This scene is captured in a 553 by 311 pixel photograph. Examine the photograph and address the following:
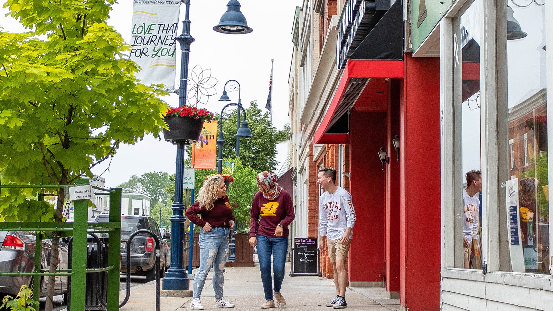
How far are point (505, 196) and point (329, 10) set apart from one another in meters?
11.9

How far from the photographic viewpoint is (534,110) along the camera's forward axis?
402 cm

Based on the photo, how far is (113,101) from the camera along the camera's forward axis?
552 cm

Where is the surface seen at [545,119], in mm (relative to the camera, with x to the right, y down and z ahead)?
(1682, -228, 3838)

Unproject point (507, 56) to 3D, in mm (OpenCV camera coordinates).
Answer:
(1718, -740, 4578)

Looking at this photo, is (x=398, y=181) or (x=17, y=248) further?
(x=398, y=181)

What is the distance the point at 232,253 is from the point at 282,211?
1706 cm

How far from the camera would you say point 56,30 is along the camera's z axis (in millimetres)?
5613

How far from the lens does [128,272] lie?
290 inches

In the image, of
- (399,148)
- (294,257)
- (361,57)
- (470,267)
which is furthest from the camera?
(294,257)

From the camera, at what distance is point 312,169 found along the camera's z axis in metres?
21.7

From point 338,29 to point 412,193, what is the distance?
4.94 meters

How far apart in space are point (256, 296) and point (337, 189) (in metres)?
2.88

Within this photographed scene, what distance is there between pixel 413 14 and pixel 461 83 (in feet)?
5.96

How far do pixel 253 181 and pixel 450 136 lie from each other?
24094 mm

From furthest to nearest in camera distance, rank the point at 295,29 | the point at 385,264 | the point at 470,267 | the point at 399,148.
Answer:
the point at 295,29
the point at 385,264
the point at 399,148
the point at 470,267

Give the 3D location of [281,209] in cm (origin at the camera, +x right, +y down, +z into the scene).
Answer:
(6, 74, 849)

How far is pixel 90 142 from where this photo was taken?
567cm

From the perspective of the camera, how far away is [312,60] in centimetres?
1991

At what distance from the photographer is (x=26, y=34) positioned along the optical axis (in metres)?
5.47

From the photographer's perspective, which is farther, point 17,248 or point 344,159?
point 344,159

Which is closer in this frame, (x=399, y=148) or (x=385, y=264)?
(x=399, y=148)

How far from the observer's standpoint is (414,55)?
24.2 ft
